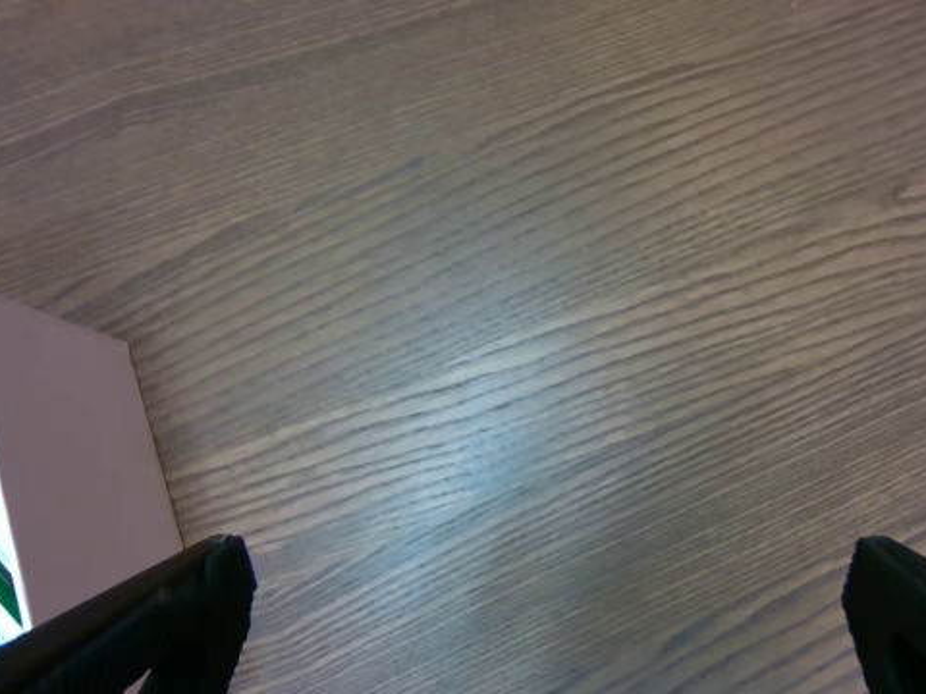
[request] Report fingertip-to-box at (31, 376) range. (Unit: millimetres) Number only.
[reply] 255
